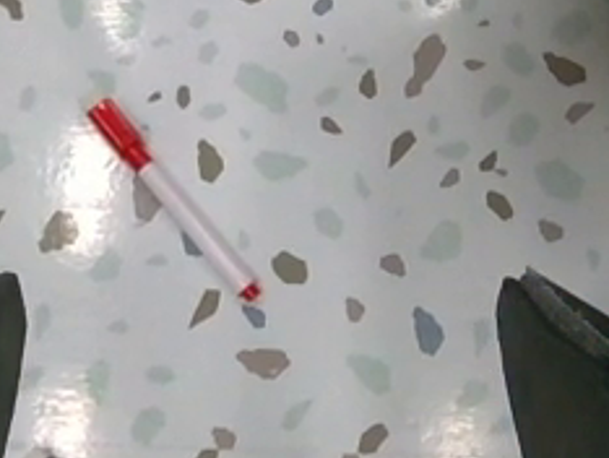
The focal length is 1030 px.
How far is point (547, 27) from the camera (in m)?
0.447
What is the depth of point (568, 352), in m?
0.118
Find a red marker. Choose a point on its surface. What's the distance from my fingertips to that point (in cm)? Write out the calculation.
Where the fingertips would meet: pixel (255, 300), depth: about 14.9 cm
Red marker: pixel (108, 121), depth: about 42.8 cm
Ahead = object depth - fingertip depth = 42.8 - 14.9 = 27.9 cm
Right of the fingertips: about -6.4 cm
Down from the fingertips: about -4.1 cm
Distance = sqrt(ahead^2 + right^2 + down^2) = sqrt(27.9^2 + (-6.4)^2 + (-4.1)^2) = 28.9 cm
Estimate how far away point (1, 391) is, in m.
0.140
